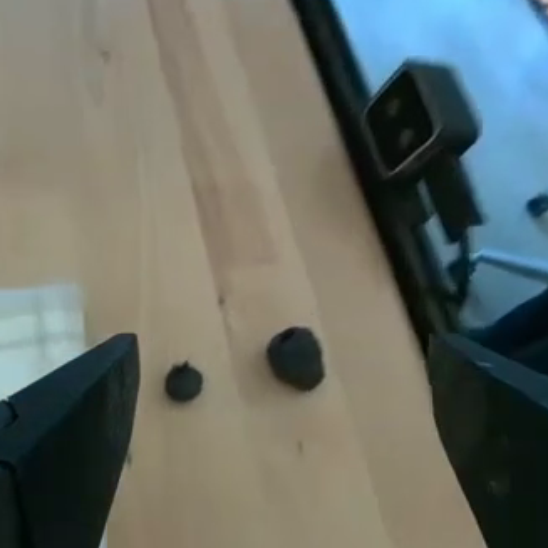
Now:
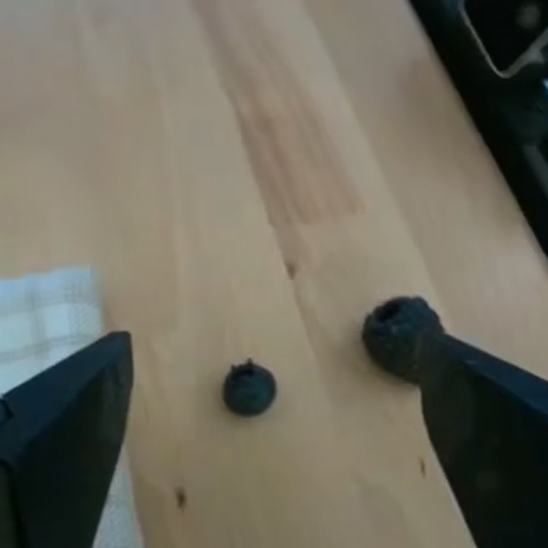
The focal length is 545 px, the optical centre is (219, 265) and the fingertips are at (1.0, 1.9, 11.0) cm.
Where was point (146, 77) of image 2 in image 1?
[127, 144]
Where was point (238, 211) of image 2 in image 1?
[186, 253]
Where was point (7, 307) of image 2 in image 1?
[17, 309]
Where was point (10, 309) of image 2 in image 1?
[20, 310]
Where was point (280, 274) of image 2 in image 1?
[213, 301]
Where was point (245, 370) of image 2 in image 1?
[182, 368]
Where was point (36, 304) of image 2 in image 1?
[39, 308]
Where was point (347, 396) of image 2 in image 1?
[253, 394]
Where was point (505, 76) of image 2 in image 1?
[388, 177]
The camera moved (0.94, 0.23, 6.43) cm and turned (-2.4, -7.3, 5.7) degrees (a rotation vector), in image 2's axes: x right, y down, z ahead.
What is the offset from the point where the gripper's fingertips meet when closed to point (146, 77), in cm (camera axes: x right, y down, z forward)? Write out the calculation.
Match in image 1: (127, 144)
Lens distortion: small
Without the rotation = (127, 144) rotated by (2.4, 7.3, -5.7) degrees = (184, 128)
Parallax in y = 128 - 77 = 51 px
Pixels from centre = 128 - 265 = -137 px
Depth = (focal length * move down - pixels from centre * move ahead) / parallax = (545 * 0.23 - (-137) * 6.43) / 51 = (125.35 - (-880.91)) / 51 = 1006.26 / 51 = 19.7 cm
Right of the camera = (x - centre x) * depth / focal length = (146 - 219) * 19.7 / 545 = -2.6 cm
Down from the camera = (y - centre y) * depth / focal length = (77 - 265) * 19.7 / 545 = -6.8 cm
From the fingertips = (right, down, depth) - fingertips = (-2.6, -6.8, 19.7) - (1.0, 1.9, 11.0) = (-3.6, -8.7, 8.7) cm
Would the fingertips close on that exact spot? no
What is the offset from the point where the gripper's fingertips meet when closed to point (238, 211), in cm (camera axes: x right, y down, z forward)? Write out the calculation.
Match in image 1: (186, 253)
Lens distortion: small
Without the rotation = (186, 253) rotated by (2.4, 7.3, -5.7) degrees = (253, 230)
Parallax in y = 230 - 211 = 19 px
Pixels from centre = 230 - 265 = -35 px
Depth = (focal length * move down - pixels from centre * move ahead) / parallax = (545 * 0.23 - (-35) * 6.43) / 19 = (125.35 - (-225.05)) / 19 = 350.4 / 19 = 18.4 cm
Right of the camera = (x - centre x) * depth / focal length = (238 - 219) * 18.4 / 545 = 0.6 cm
Down from the camera = (y - centre y) * depth / focal length = (211 - 265) * 18.4 / 545 = -1.8 cm
From the fingertips = (right, down, depth) - fingertips = (0.6, -1.8, 18.4) - (1.0, 1.9, 11.0) = (-0.4, -3.7, 7.4) cm
Would the fingertips close on that exact spot? no
